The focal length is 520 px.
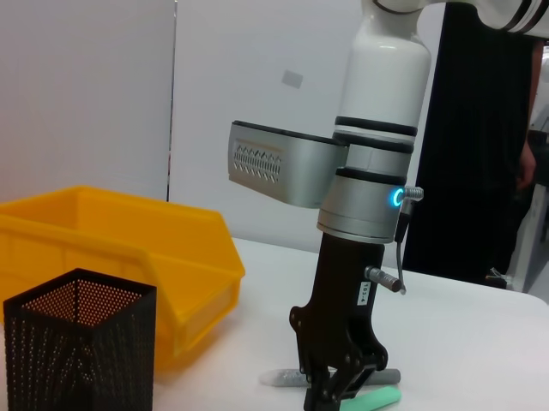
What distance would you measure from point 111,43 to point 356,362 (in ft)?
1.778

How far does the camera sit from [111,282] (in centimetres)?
39.1

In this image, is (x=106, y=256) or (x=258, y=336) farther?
(x=258, y=336)

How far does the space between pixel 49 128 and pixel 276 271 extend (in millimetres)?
387

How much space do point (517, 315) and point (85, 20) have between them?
2.216ft

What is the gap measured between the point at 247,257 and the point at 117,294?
0.390m

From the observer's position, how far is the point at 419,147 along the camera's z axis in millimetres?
773

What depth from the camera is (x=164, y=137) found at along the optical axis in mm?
849

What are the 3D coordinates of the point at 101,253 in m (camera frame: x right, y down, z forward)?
(-0.140, 0.039, 0.442)

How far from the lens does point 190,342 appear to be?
1.482 ft

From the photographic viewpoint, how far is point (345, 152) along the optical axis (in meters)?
0.357

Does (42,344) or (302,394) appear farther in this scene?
(302,394)

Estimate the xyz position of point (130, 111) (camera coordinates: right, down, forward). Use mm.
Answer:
(-197, -138, 752)

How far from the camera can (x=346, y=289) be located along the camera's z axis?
36.9 cm

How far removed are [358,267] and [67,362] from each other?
199mm

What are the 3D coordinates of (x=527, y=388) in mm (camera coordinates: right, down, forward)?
(244, 170, 494)

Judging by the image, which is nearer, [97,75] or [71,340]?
[71,340]

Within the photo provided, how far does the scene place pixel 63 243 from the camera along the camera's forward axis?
0.454 m

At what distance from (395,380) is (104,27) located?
563 millimetres

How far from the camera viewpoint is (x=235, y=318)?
0.576 metres

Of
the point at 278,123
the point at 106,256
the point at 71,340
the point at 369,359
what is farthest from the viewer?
the point at 278,123

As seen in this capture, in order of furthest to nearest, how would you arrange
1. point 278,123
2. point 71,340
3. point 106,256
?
point 278,123 > point 106,256 > point 71,340

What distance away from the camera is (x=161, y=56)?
2.622 ft
